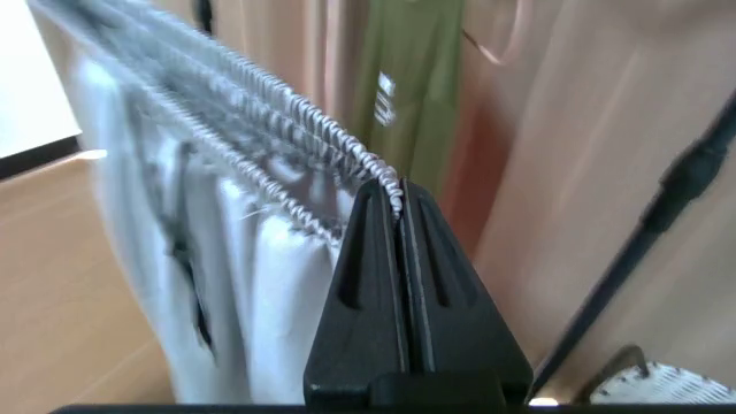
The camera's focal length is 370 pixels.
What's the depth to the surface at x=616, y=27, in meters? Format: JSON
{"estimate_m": 0.452}
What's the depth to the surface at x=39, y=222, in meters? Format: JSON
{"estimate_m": 1.292}
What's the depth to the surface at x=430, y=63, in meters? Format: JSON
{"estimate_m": 0.564}
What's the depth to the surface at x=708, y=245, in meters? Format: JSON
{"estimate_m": 0.538}
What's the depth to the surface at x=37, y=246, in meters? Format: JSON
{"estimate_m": 1.216}
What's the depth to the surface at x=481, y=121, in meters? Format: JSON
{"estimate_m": 0.596}
